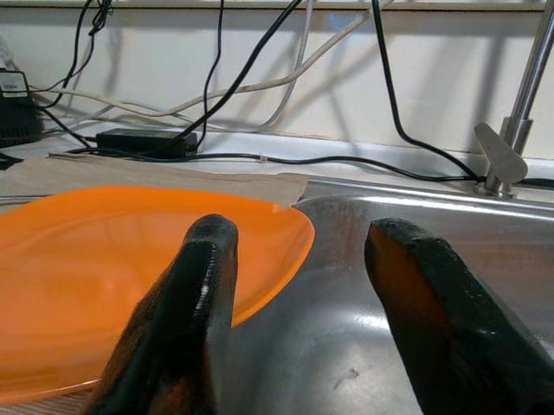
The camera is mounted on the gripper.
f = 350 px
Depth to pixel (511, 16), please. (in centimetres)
Approximately 39.5 cm
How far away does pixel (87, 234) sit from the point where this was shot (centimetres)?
Approximately 24.8 cm
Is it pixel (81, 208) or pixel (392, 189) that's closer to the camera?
Pixel (81, 208)
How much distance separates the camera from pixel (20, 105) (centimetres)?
Approximately 53.2 cm
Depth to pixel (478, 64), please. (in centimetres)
Approximately 42.1 cm
